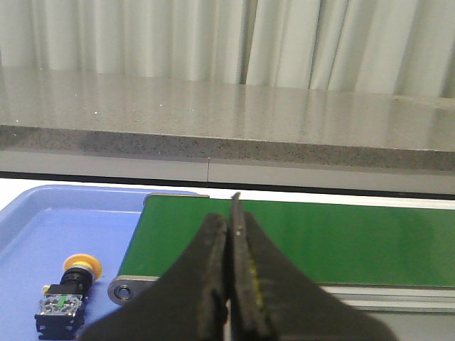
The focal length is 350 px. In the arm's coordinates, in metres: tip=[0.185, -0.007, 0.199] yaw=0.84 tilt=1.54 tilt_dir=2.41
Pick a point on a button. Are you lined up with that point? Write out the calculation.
Button: at (68, 293)
Going straight down, the gripper lands: below the picture
Offset right in the picture ≈ -0.126 m
Offset up in the picture ≈ 0.160 m
Picture right, in the arm's axes = (cos(yaw), sin(yaw)) = (cos(0.84), sin(0.84)) = (0.667, 0.745)
Picture up, in the arm's axes = (-sin(yaw), cos(yaw)) = (-0.745, 0.667)
Move = offset right * picture right + offset up * picture up = -0.126 * (0.667, 0.745) + 0.160 * (-0.745, 0.667) = (-0.203, 0.013) m
Target = tip + move = (0.185, -0.007) + (-0.203, 0.013) = (-0.018, 0.006) m
Distance to move = sqrt((-0.203)^2 + 0.013^2) = 0.203 m
Lined up (within 0.02 m)? 0.203 >= 0.02, so no
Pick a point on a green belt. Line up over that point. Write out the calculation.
Green belt: at (299, 239)
Going straight down, the gripper lands: below the picture
Offset right in the picture ≈ 0.094 m
Offset up in the picture ≈ 0.213 m
Picture right, in the arm's axes = (cos(yaw), sin(yaw)) = (cos(0.84), sin(0.84)) = (0.667, 0.745)
Picture up, in the arm's axes = (-sin(yaw), cos(yaw)) = (-0.745, 0.667)
Move = offset right * picture right + offset up * picture up = 0.094 * (0.667, 0.745) + 0.213 * (-0.745, 0.667) = (-0.096, 0.212) m
Target = tip + move = (0.185, -0.007) + (-0.096, 0.212) = (0.089, 0.205) m
Distance to move = sqrt((-0.096)^2 + 0.212^2) = 0.233 m
Lined up before moving (within 0.02 m)? 0.233 >= 0.02, so no
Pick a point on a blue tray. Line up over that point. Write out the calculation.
Blue tray: at (43, 226)
Going straight down, the gripper lands: below the picture
Offset right in the picture ≈ -0.217 m
Offset up in the picture ≈ 0.305 m
Picture right, in the arm's axes = (cos(yaw), sin(yaw)) = (cos(0.84), sin(0.84)) = (0.667, 0.745)
Picture up, in the arm's axes = (-sin(yaw), cos(yaw)) = (-0.745, 0.667)
Move = offset right * picture right + offset up * picture up = -0.217 * (0.667, 0.745) + 0.305 * (-0.745, 0.667) = (-0.372, 0.042) m
Target = tip + move = (0.185, -0.007) + (-0.372, 0.042) = (-0.187, 0.035) m
Distance to move = sqrt((-0.372)^2 + 0.042^2) = 0.374 m
Lined up before moving (within 0.02 m)? 0.374 >= 0.02, so no
